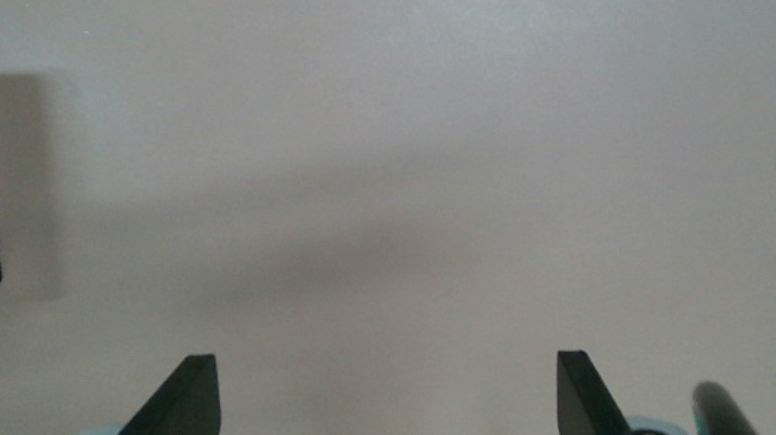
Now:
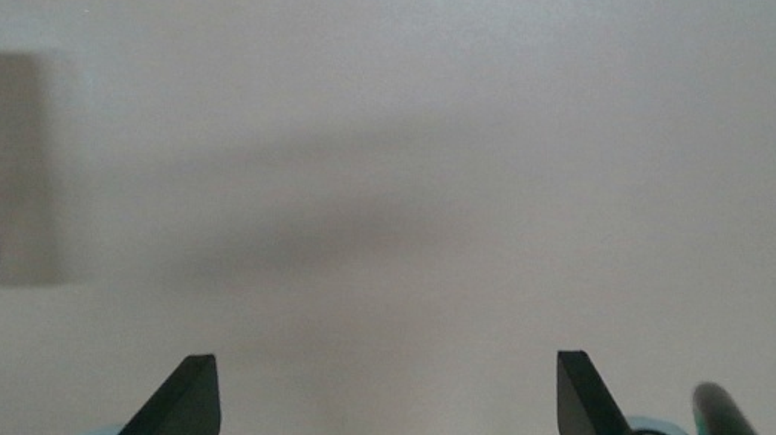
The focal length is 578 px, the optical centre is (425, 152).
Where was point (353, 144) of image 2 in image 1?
[342, 153]
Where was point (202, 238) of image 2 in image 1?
[200, 248]
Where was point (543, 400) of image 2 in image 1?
[536, 401]
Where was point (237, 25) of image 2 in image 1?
[229, 43]
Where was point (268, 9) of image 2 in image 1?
[258, 26]
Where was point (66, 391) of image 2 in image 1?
[68, 403]
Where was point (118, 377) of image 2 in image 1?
[119, 389]
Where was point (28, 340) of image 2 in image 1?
[32, 354]
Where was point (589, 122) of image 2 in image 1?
[570, 125]
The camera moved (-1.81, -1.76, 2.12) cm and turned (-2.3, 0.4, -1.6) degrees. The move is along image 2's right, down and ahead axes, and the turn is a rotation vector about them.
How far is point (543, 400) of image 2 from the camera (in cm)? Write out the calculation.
Same point in image 1: (536, 401)
Lens distortion: small
With the camera's turn undone = (536, 401) rotated by (2.3, -0.4, 1.6) degrees = (523, 377)
Parallax in y = 377 − 400 = -23 px
Pixels from centre = 377 − 152 = 225 px
Depth = (focal length × move down − pixels from centre × move ahead) ÷ parallax = (578 × (-1.76) − 225 × 2.12) ÷ (-23) = (-1017.28 − 477) ÷ (-23) = -1494.28 ÷ (-23) = 65.0 cm
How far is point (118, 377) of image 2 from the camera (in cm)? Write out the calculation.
Same point in image 1: (119, 389)
Lens distortion: small
With the camera's turn undone = (119, 389) rotated by (2.3, -0.4, 1.6) degrees = (112, 355)
Parallax in y = 355 − 377 = -22 px
Pixels from centre = 355 − 152 = 203 px
Depth = (focal length × move down − pixels from centre × move ahead) ÷ parallax = (578 × (-1.76) − 203 × 2.12) ÷ (-22) = (-1017.28 − 430.36) ÷ (-22) = -1447.64 ÷ (-22) = 65.8 cm
